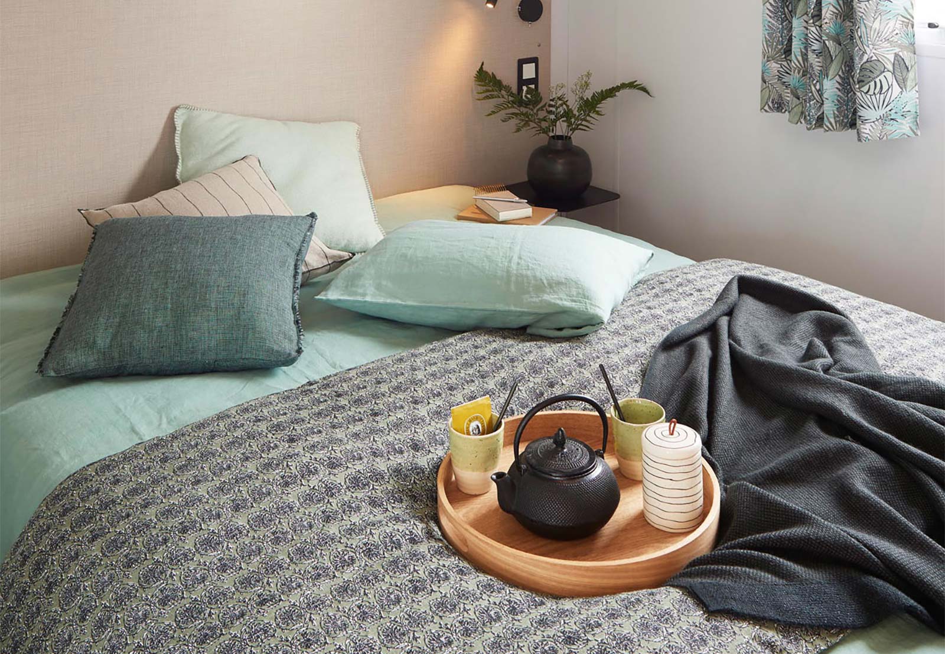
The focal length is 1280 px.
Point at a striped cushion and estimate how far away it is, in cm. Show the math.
Position in the image: (224, 200)
Edges: (78, 210), (352, 255)
Span in pixels = √((352 - 78)² + (255 - 210)²) = 278 px
Actual span ≈ 54.9 cm
Distance = focal length · actual span / span in pixels = 1280 · 54.9 / 278 = 252.8 cm
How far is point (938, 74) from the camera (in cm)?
263.5
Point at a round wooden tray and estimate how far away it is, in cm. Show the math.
Position in the image: (571, 559)
Edges: (439, 511), (711, 545)
Span in pixels = √((711 - 439)² + (545 - 511)²) = 274 px
Actual span ≈ 35.1 cm
Distance = focal length · actual span / span in pixels = 1280 · 35.1 / 274 = 164.0 cm
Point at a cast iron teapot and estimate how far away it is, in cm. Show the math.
Position in the image: (560, 482)
Edges: (548, 399), (567, 539)
Span in pixels = √((567 - 548)² + (539 - 399)²) = 141 px
Actual span ≈ 17.8 cm
Distance = focal length · actual span / span in pixels = 1280 · 17.8 / 141 = 161.6 cm
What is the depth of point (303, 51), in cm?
304.2
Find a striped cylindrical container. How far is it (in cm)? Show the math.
Position in the image: (672, 477)
Edges: (670, 420), (675, 531)
Span in pixels = √((675 - 670)² + (531 - 420)²) = 111 px
Actual span ≈ 14.2 cm
Distance = focal length · actual span / span in pixels = 1280 · 14.2 / 111 = 163.7 cm
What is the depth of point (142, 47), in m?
2.758
